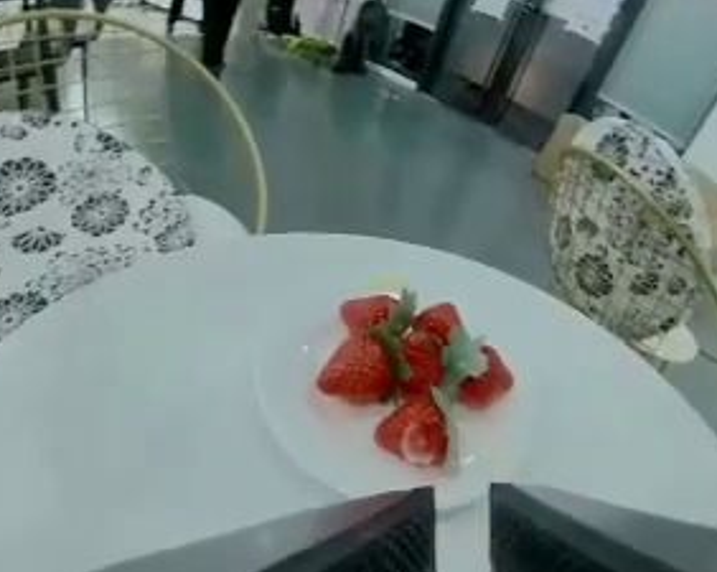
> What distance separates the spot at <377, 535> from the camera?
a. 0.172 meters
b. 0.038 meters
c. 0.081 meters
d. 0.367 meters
c
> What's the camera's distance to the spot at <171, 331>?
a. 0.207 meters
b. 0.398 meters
a
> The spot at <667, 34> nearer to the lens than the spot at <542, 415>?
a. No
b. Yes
a
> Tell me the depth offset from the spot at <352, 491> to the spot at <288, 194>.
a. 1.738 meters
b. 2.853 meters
a
